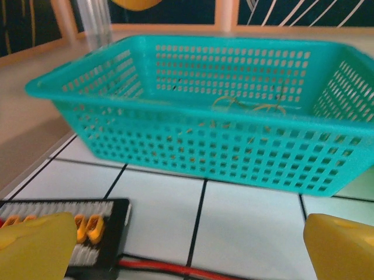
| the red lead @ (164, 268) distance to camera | 17.6cm |
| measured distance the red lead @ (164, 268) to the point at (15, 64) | 33.6cm |
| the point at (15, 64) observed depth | 32.1cm |
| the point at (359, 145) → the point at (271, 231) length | 10.0cm |
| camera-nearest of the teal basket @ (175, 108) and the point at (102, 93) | The teal basket @ (175, 108) |
